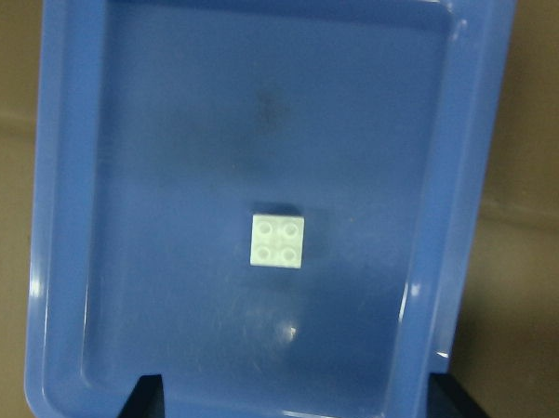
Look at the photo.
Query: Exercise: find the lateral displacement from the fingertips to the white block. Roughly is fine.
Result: 4 millimeters left
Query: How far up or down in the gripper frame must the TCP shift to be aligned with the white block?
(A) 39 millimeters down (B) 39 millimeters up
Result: B
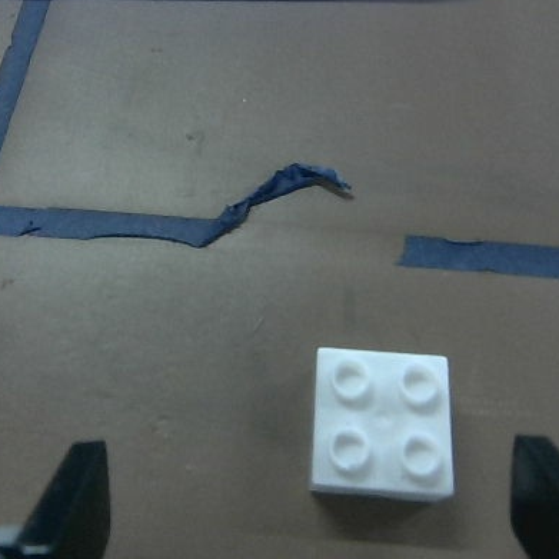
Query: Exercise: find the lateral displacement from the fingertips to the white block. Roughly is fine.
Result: 18 millimeters right
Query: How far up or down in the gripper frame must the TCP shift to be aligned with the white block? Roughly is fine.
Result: 12 millimeters up
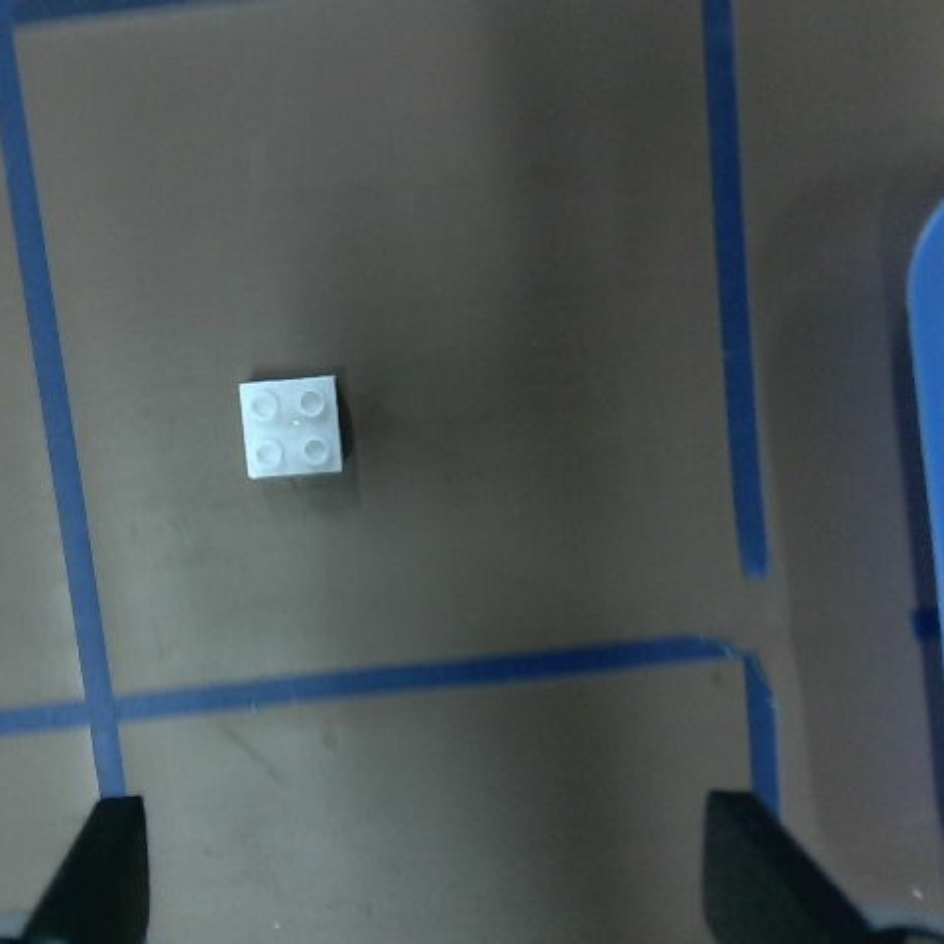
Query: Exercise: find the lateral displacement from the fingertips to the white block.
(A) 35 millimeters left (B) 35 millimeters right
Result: A
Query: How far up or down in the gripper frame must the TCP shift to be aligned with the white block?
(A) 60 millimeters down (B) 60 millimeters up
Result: B
